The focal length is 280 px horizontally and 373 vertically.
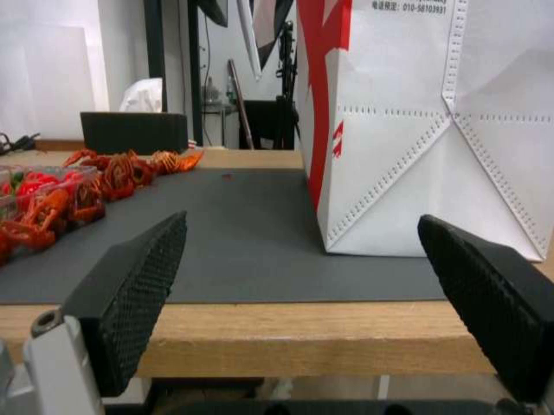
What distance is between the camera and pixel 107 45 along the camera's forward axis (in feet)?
2.526

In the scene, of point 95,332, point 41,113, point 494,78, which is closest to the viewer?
point 95,332

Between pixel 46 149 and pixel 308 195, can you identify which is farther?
pixel 46 149

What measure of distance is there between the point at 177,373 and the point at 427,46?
245 mm

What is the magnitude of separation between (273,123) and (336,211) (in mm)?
2602

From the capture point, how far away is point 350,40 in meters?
0.214

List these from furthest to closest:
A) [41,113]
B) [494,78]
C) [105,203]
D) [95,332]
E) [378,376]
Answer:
1. [41,113]
2. [105,203]
3. [494,78]
4. [378,376]
5. [95,332]

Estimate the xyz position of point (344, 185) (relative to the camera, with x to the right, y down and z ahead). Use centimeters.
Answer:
(5.5, -1.4, 23.6)

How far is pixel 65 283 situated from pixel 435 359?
0.865 ft

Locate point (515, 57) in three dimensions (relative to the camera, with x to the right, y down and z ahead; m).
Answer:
(0.181, -0.086, 0.214)

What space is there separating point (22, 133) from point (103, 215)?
0.699 metres

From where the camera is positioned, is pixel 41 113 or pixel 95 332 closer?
pixel 95 332

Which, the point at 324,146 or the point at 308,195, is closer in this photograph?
the point at 324,146

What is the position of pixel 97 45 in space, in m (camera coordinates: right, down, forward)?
(-0.482, -0.323, 0.742)

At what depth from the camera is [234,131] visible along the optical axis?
246.9cm

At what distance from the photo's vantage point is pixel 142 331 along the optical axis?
0.086 meters

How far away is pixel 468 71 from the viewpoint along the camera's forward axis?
218 millimetres

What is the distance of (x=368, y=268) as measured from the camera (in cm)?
23.5

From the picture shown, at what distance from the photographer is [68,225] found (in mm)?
306

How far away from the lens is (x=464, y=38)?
0.701 ft

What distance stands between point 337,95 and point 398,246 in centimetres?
11.2

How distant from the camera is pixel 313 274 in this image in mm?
227

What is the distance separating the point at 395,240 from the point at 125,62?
90.9cm
